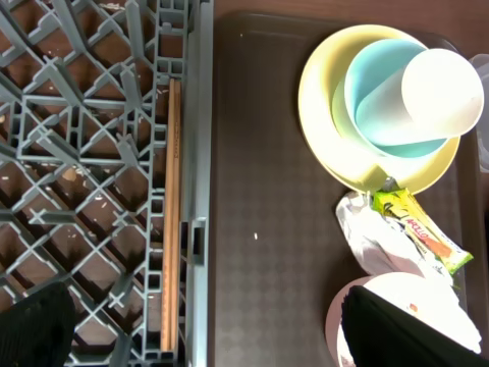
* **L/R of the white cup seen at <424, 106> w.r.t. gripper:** Right
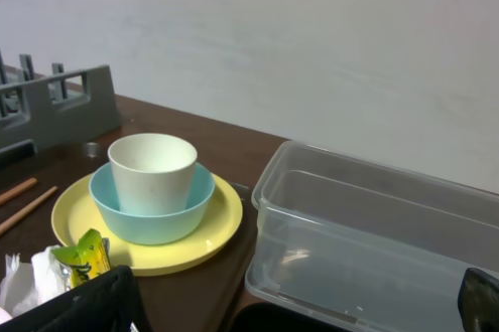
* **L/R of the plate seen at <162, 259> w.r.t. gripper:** Left
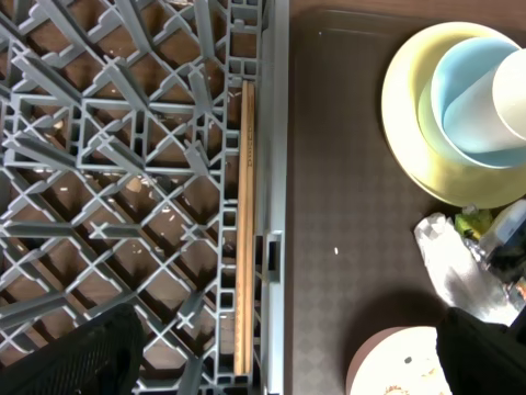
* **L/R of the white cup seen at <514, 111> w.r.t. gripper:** Right
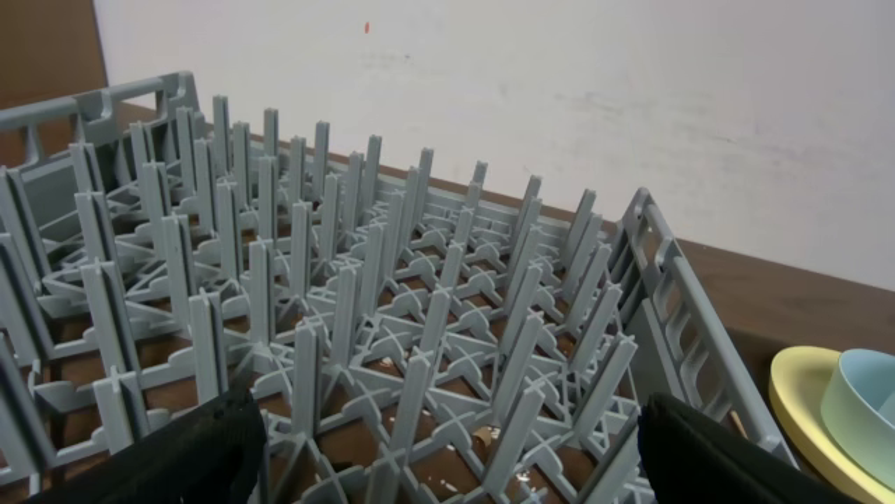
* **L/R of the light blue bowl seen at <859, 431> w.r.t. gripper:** Right
